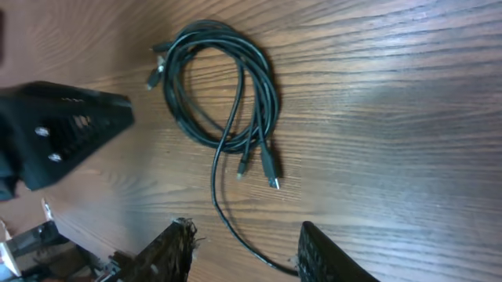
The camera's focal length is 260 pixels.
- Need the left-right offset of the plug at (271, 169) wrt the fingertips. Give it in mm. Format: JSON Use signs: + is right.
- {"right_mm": 19}
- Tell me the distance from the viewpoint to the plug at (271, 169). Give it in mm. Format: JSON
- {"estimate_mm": 233}
